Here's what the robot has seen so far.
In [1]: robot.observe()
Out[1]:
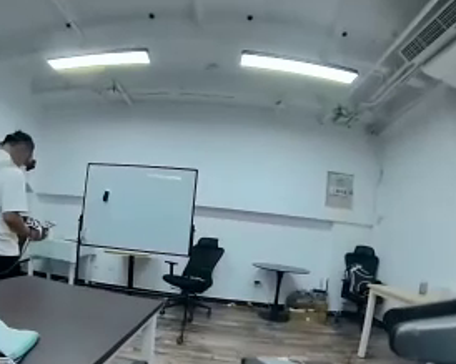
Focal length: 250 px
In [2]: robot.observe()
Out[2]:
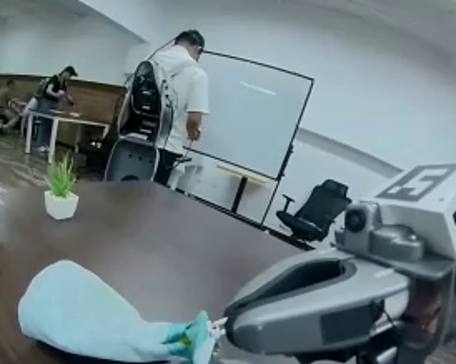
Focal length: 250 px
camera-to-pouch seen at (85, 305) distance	0.18 m
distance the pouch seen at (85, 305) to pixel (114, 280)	0.14 m
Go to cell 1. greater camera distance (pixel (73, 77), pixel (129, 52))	pixel (73, 77)
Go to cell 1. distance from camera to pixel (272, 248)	3.57 m
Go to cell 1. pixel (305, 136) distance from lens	3.91 m
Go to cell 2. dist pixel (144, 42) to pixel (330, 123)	2.84 m
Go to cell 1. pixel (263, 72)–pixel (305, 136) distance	1.16 m
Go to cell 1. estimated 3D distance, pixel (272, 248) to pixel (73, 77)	3.93 m
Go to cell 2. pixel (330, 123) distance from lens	3.01 m
